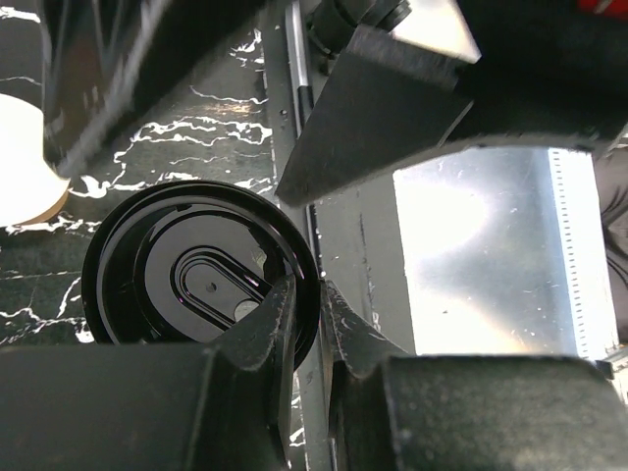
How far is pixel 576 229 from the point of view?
0.669 metres

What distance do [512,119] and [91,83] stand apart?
0.116 meters

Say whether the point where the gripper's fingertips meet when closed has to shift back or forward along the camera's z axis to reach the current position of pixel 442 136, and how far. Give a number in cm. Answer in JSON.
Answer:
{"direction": "back", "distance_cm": 1.9}

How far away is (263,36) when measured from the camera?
0.442 m

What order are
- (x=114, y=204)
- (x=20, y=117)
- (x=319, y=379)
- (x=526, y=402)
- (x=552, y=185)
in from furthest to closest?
(x=552, y=185) → (x=319, y=379) → (x=114, y=204) → (x=20, y=117) → (x=526, y=402)

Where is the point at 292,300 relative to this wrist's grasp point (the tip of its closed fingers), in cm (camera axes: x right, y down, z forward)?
(-0.5, 0.1, -2.5)

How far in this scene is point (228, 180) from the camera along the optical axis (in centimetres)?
40.7

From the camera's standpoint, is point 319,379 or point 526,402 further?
point 319,379

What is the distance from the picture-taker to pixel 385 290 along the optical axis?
1.555ft

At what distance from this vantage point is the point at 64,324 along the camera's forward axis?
0.330m

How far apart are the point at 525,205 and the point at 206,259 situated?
1.961ft

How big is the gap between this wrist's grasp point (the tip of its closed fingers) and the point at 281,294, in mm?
29

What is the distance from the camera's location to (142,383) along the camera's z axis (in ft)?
0.104

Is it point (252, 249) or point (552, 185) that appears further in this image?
point (552, 185)

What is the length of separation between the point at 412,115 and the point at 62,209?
0.330 metres

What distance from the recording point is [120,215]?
136mm

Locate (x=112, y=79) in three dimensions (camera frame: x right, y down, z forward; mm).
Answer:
(-37, -29, 69)

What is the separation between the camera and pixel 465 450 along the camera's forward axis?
3.1cm

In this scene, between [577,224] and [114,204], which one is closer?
[114,204]

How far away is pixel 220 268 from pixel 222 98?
1.026 ft

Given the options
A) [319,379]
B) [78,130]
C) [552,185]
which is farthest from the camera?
[552,185]

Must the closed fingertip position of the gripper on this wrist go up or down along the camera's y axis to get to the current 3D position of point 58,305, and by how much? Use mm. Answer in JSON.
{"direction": "down", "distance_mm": 39}

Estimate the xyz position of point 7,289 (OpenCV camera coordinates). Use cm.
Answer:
(-25.7, 4.2, 31.5)

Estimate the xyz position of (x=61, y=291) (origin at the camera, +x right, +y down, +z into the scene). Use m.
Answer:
(-0.222, 0.046, 0.332)

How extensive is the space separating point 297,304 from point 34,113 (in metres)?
0.242

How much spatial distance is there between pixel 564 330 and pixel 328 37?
584 mm

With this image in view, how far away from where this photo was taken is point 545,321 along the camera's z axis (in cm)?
60.6
